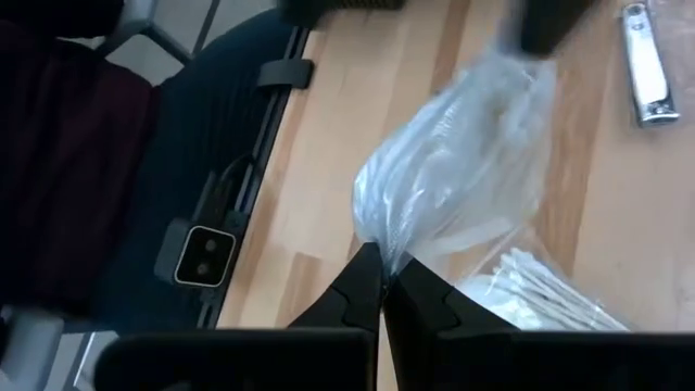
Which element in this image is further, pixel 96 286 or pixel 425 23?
pixel 96 286

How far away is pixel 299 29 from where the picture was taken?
1.094ft

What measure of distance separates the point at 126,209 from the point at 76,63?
0.24 metres

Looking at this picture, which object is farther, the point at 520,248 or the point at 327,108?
the point at 327,108

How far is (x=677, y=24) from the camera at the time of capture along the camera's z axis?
0.20 m

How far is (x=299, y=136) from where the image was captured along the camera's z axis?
301mm

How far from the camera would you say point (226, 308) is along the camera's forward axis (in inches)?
11.26

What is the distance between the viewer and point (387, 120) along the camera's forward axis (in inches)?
10.46

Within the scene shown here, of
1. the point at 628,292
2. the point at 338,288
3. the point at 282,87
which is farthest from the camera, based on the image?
the point at 282,87

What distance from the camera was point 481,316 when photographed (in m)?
0.06

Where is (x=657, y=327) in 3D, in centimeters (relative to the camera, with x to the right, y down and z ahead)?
(14.8, 6.2, 16.7)

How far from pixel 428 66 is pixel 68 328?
684 millimetres

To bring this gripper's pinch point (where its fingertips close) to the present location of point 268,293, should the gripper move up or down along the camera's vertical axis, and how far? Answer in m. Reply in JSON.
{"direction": "down", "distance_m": 0.055}

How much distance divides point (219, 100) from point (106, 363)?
0.39 meters

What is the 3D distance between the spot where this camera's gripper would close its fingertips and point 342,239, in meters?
0.15

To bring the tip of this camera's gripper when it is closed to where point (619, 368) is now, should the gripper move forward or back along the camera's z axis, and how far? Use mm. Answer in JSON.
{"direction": "back", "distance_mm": 73}

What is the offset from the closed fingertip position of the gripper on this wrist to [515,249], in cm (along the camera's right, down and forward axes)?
(8.0, 0.9, 8.2)

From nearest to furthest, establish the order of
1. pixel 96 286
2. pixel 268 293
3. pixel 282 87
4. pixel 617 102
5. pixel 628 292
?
1. pixel 628 292
2. pixel 617 102
3. pixel 268 293
4. pixel 282 87
5. pixel 96 286

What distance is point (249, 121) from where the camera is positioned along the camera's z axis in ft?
1.10

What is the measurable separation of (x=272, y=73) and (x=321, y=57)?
4.8 cm

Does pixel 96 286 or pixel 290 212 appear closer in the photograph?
pixel 290 212

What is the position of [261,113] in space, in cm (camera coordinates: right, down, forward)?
(-8.1, -7.9, 32.8)

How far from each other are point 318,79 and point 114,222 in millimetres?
477

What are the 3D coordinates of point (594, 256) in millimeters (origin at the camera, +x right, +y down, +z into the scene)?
(130, 31, 185)

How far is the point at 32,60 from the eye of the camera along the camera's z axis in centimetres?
51.5

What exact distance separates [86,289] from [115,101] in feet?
1.05

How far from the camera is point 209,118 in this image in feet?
1.35
